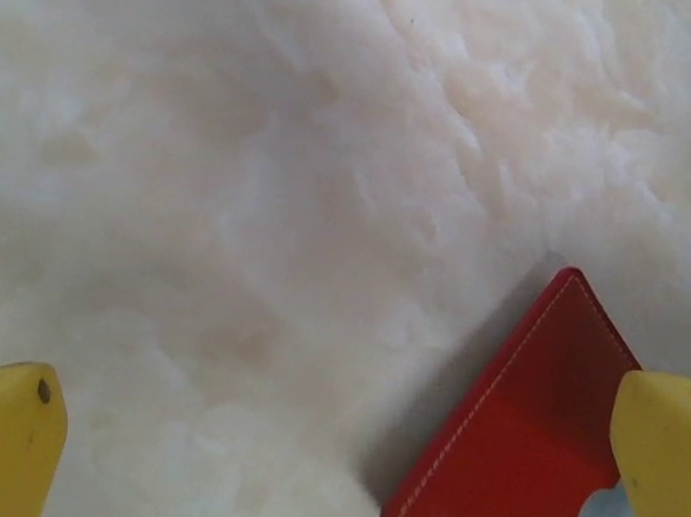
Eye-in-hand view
How far off are the gripper fingertips from the red stitched card holder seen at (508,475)?
[A] 2in
[B] 3in
[C] 4in
=> C
